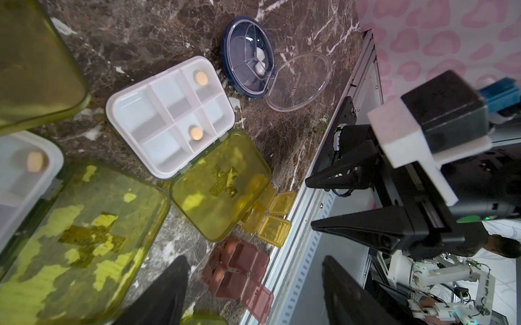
How far sideways must you move the gripper to be aligned with the white tray near column 154, row 111? (in centimeters) Answer in JSON. Positive means right.
Answer:
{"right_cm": -7.5}
If the hand keeps moving straight where it points, how far until the fingertips are level with the white tray near column 154, row 111? (in centimeters) Answer in JSON.
Answer:
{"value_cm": 7.6}
Before grasping, in my camera's picture, do I need to go up or down to point straight at the white tray near column 154, row 111? Answer in JSON.
Answer:
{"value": "up"}
